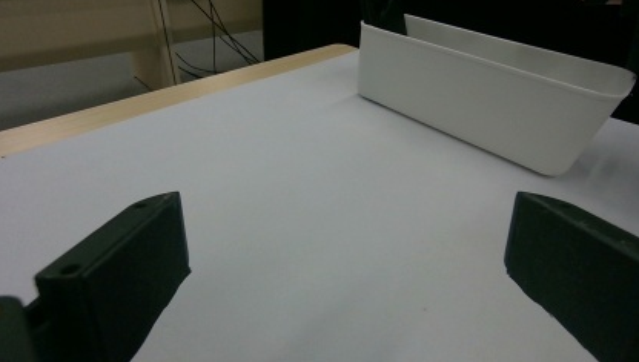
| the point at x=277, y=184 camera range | 30.2cm |
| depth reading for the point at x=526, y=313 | 22.0cm |
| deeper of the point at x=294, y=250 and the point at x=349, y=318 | the point at x=294, y=250 |
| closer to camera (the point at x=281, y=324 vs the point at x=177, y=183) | the point at x=281, y=324 |
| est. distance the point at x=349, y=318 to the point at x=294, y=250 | 6.3cm |
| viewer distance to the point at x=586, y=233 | 7.3cm |
